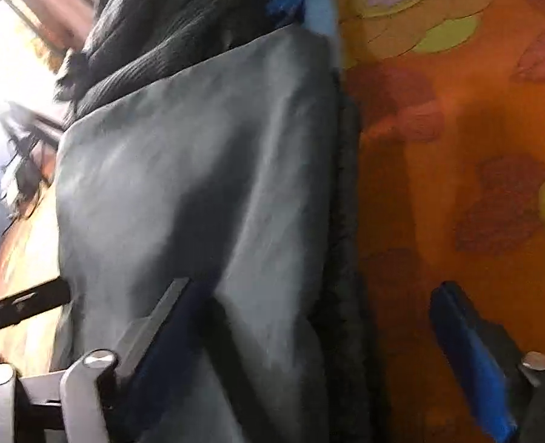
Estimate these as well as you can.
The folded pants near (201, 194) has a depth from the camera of 5 inches.
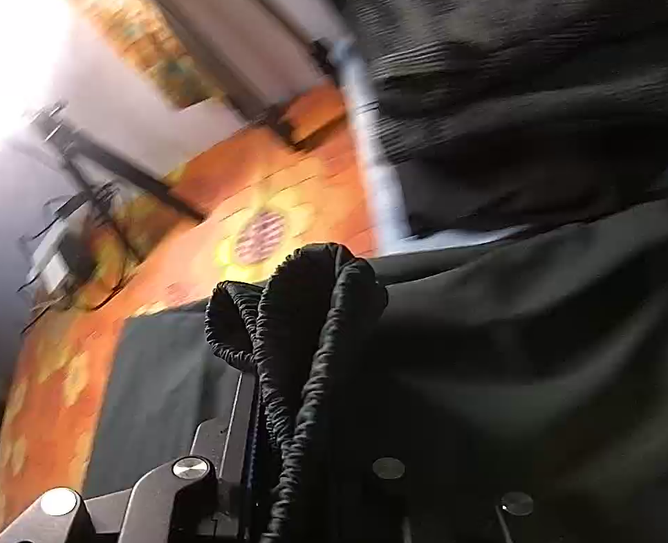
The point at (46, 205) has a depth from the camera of 20 inches.
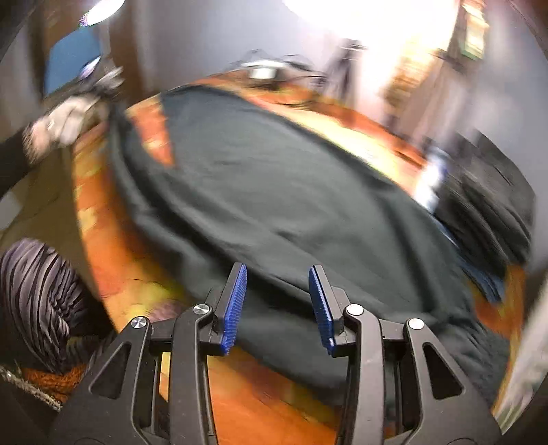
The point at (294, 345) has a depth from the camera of 6 inches.
